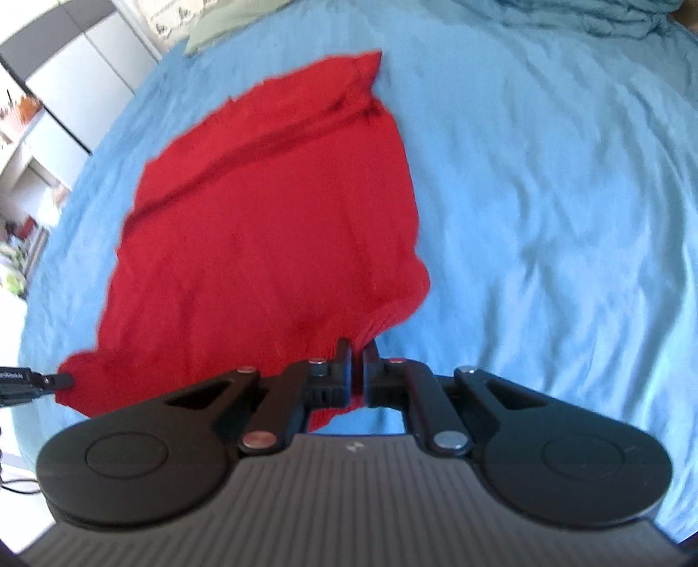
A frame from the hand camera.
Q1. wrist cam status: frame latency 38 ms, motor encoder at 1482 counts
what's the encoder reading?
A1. The motor encoder reads 1482 counts.

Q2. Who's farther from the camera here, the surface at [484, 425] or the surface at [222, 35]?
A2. The surface at [222, 35]

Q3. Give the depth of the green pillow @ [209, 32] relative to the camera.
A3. 94.2 centimeters

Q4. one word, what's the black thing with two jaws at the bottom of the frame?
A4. Gripper

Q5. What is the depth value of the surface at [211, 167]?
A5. 42.7 centimeters

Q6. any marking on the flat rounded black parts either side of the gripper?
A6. Yes, each one has a faint oval outline on it.

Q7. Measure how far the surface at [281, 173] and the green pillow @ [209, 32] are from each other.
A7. 116.5 centimeters

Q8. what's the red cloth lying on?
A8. The red cloth is lying on a light blue sheet.

